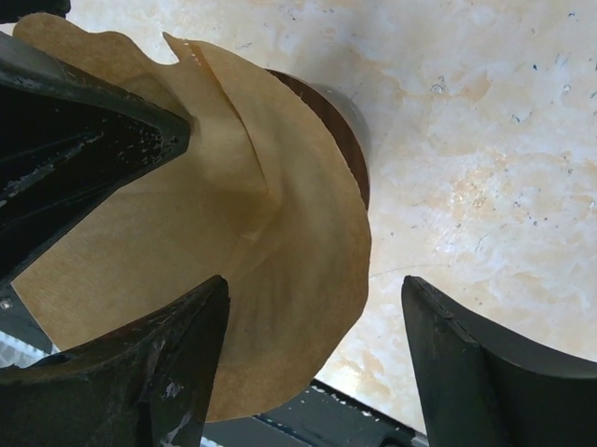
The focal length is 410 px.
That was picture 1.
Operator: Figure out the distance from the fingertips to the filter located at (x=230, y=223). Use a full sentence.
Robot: The Euclidean distance from the gripper fingertips to the filter located at (x=230, y=223) is 4cm.
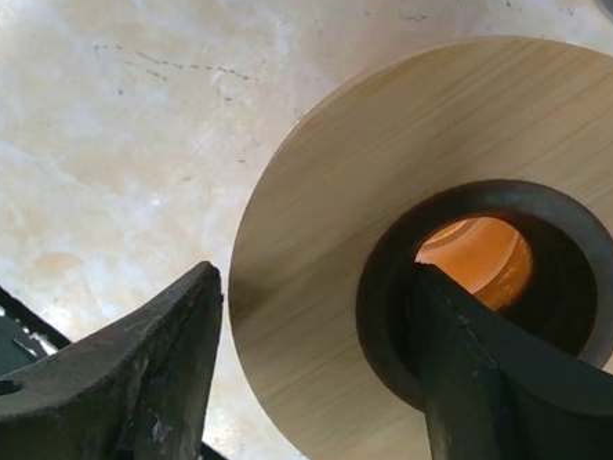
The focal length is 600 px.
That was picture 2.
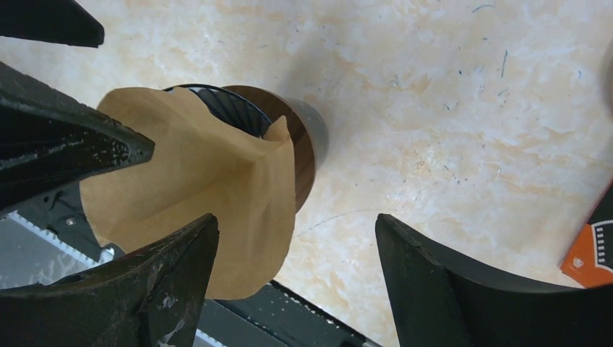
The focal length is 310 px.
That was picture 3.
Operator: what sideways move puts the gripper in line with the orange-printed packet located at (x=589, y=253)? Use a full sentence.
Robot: The horizontal offset in the image from the tool tip to the orange-printed packet located at (x=589, y=253) is 27cm right.
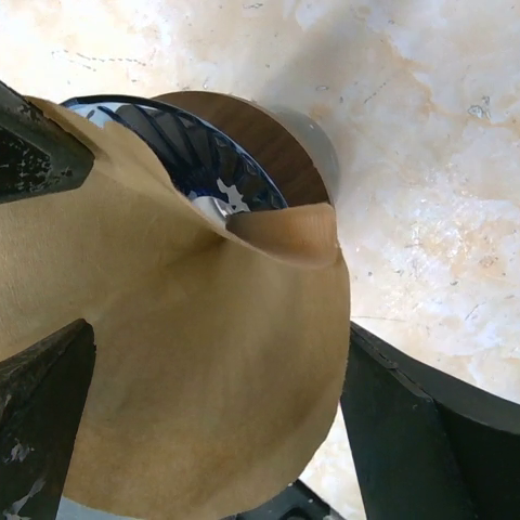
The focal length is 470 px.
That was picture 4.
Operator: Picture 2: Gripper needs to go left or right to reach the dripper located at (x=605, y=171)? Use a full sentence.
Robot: Relative to my fingers, the dripper located at (x=605, y=171) is on my right.
